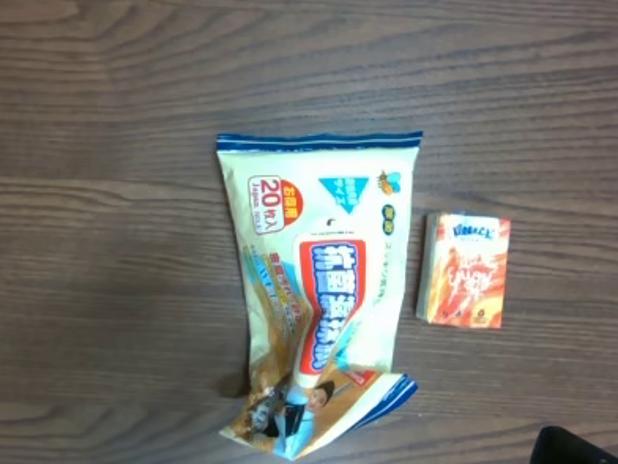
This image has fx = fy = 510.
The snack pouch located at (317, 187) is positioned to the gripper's right.
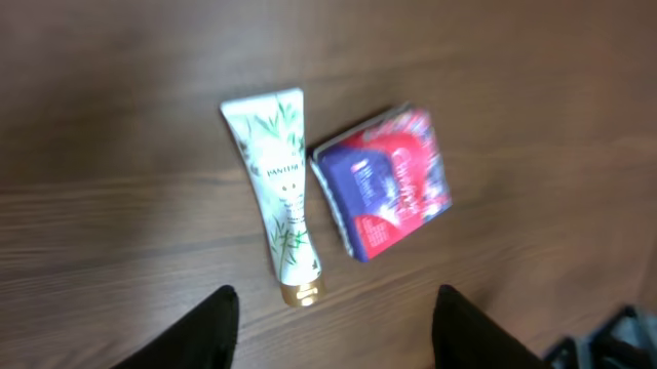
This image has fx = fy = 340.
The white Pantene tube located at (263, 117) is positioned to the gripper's left.
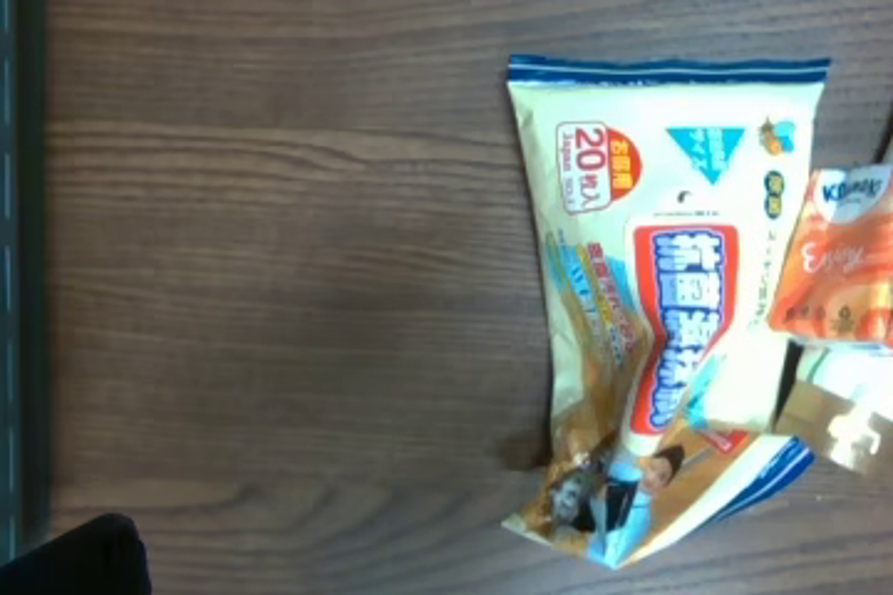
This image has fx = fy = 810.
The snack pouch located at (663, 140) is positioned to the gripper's right.
